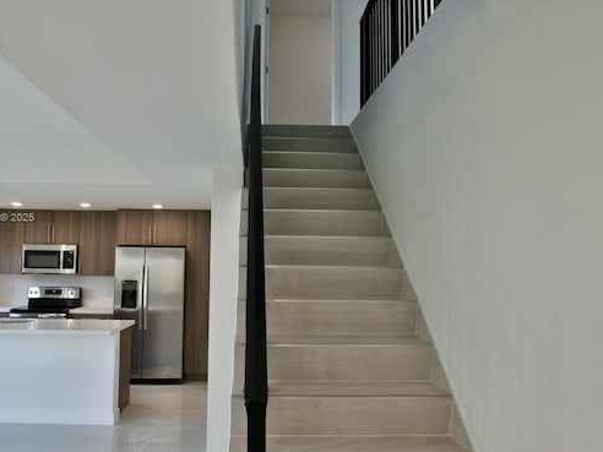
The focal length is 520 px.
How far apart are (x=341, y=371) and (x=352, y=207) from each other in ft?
4.80

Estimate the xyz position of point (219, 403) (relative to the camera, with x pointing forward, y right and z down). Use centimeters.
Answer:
(381, -60, 129)

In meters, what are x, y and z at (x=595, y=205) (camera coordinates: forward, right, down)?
(1.40, 0.75, -0.05)

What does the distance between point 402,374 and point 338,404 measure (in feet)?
1.42

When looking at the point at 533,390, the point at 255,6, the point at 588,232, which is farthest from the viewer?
the point at 255,6

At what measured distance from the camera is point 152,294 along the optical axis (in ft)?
21.5

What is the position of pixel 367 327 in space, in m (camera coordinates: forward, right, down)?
(2.86, 0.35, 0.55)

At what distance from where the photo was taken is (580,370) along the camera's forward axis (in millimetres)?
1464

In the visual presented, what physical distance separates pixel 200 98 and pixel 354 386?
1.48m

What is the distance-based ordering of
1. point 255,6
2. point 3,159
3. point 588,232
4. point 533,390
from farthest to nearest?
point 255,6 → point 3,159 → point 533,390 → point 588,232

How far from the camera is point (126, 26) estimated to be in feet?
5.01

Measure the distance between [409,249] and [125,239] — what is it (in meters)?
4.80

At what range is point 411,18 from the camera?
11.2 feet

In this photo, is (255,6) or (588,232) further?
(255,6)

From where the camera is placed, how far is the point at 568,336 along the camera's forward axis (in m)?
1.52

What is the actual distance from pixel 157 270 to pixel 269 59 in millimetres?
3141

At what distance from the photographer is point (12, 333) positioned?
15.4 ft

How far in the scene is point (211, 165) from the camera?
3.88m

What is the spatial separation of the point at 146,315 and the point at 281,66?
12.2 ft

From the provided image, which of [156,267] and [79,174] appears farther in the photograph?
[156,267]

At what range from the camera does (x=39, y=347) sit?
4.78 metres

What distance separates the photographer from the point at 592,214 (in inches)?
55.4

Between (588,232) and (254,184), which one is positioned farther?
(254,184)
